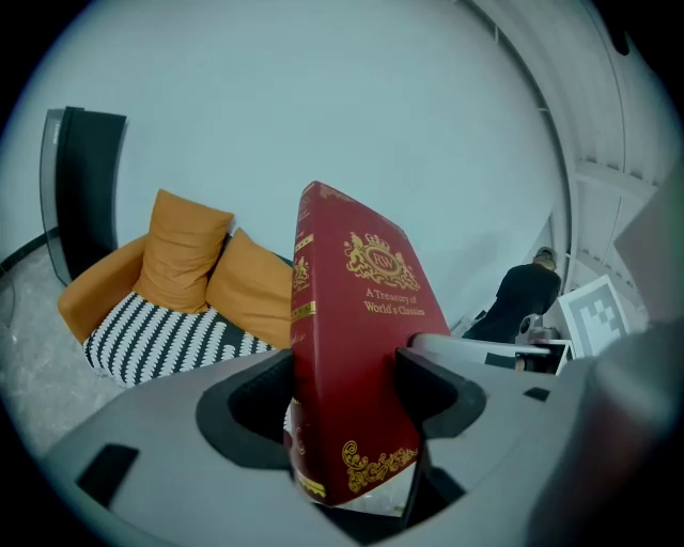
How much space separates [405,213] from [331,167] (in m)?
0.421

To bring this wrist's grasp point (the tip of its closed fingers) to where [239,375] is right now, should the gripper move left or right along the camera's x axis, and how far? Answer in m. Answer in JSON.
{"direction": "left", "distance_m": 0.047}

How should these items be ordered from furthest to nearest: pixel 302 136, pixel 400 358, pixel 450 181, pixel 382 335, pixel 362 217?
pixel 450 181
pixel 302 136
pixel 362 217
pixel 382 335
pixel 400 358

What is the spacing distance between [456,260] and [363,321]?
115.9 cm

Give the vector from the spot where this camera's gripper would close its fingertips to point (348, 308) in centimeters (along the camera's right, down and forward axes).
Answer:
(-0.5, -3.1, -1.2)

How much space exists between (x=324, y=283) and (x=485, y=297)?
6.038ft

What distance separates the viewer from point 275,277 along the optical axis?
60.6 cm

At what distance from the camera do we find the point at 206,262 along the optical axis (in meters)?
0.555

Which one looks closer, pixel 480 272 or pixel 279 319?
pixel 279 319

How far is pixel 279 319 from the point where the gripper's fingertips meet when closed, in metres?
0.584

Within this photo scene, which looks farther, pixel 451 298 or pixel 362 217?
pixel 451 298

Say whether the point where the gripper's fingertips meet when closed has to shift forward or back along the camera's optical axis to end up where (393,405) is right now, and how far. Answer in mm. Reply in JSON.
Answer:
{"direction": "back", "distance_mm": 31}

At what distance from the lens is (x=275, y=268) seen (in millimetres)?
622

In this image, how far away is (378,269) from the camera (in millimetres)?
125

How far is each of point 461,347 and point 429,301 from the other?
62 mm

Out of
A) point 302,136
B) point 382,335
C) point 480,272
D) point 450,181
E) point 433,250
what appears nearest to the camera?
point 382,335

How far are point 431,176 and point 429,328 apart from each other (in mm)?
850

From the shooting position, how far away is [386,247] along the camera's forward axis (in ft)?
0.473

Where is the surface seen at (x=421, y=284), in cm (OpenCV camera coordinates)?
(7.5, 1.3, 14.6)

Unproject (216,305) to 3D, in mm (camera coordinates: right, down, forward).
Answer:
(-542, 145, 580)

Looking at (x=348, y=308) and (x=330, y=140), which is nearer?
(x=348, y=308)

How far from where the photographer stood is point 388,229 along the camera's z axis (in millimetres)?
162

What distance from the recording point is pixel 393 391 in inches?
3.30

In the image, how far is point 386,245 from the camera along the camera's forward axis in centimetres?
14.6

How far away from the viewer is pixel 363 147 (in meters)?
0.591

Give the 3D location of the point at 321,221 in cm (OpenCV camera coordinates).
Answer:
(-1.7, -3.7, 11.8)

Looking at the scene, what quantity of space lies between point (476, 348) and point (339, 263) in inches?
4.08
